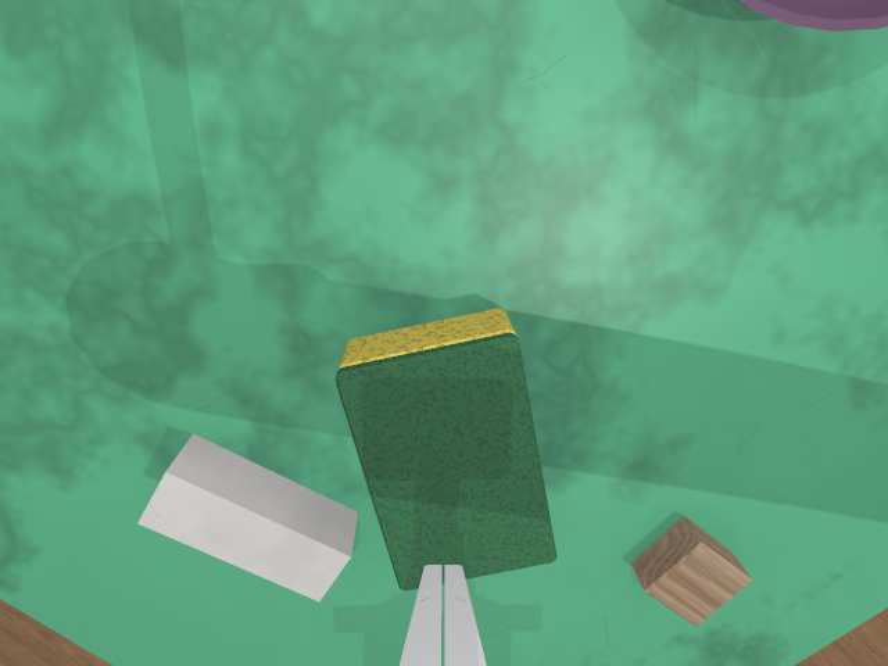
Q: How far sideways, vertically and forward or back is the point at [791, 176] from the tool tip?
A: Move the gripper 5.3 inches to the right, 2.0 inches up and 5.4 inches forward.
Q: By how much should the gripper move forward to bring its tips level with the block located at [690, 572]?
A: Estimated 3.5 inches.
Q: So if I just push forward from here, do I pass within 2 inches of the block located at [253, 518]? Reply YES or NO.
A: NO.
